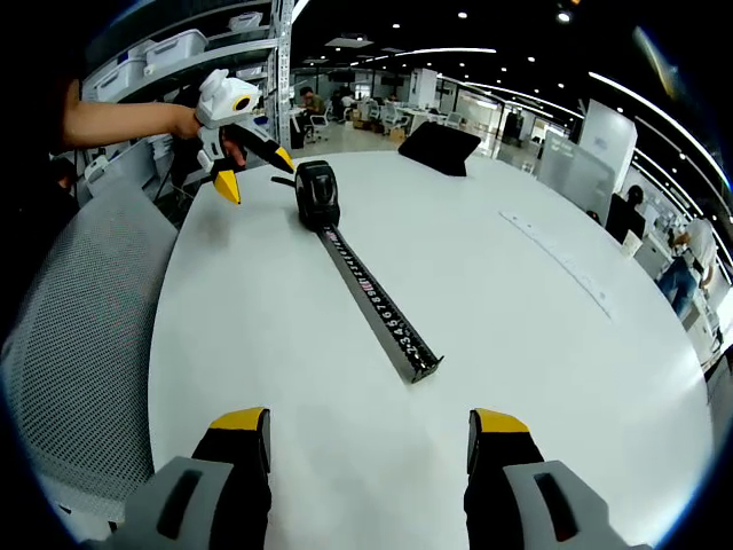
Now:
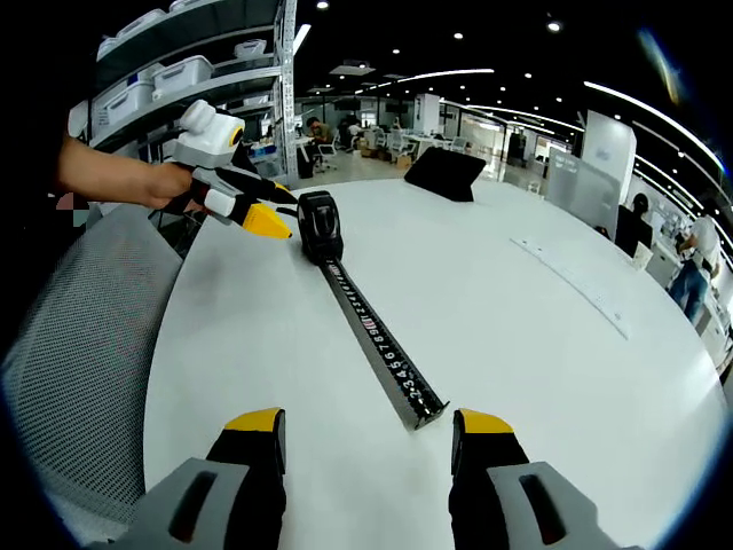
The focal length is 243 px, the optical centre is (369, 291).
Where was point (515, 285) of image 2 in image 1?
[506, 259]
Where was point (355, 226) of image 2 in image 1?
[351, 196]
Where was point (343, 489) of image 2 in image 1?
[346, 446]
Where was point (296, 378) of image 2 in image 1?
[298, 339]
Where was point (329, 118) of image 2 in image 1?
[322, 89]
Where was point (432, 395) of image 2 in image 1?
[427, 351]
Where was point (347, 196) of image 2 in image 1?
[343, 166]
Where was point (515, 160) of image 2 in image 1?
[511, 140]
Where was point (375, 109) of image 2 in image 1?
[369, 81]
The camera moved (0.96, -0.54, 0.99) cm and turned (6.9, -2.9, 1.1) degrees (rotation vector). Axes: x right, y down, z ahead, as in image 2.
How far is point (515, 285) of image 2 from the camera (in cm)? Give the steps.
Match in image 1: (506, 259)
Lens distortion: too large to triangulate
Depth ≈ 26.4 cm
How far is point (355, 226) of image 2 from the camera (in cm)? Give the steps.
Match in image 1: (351, 196)
Lens distortion: small
With the camera's turn undone = (351, 196) rotated by (-6.9, 2.9, -1.1) degrees = (362, 229)
Parallax in x = 362 - 355 = 7 px, too small to triangulate
Depth ≈ 38.3 cm
